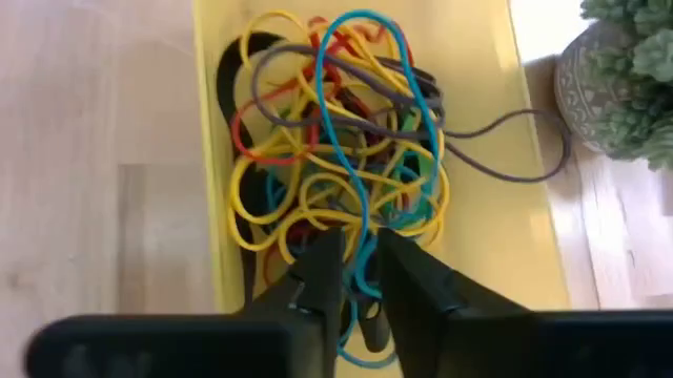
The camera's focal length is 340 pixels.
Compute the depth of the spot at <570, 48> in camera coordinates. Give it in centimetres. 21.0 centimeters
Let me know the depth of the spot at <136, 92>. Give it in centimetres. 15.6 centimeters
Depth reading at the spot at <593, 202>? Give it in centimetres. 23.4 centimeters
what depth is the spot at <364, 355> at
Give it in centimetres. 14.9 centimeters
